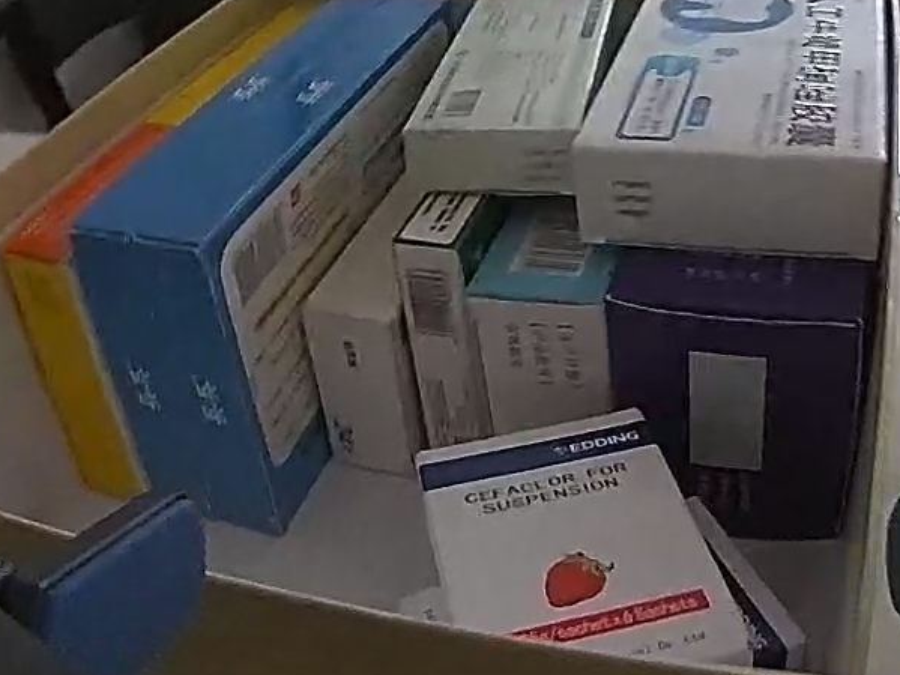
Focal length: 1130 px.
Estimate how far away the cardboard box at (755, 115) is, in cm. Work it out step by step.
Physical size: about 8.2 cm
Edge pixels: (591, 109), (889, 121)
Size in the image = sqrt((889 - 591)^2 + (121 - 109)^2) = 298 px
Distance from the camera = focal length * physical size / size in the image = 1130 * 8.2 / 298 = 31.1 cm
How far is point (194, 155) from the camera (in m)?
0.316
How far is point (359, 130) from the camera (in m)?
0.354
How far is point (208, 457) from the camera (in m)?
0.322
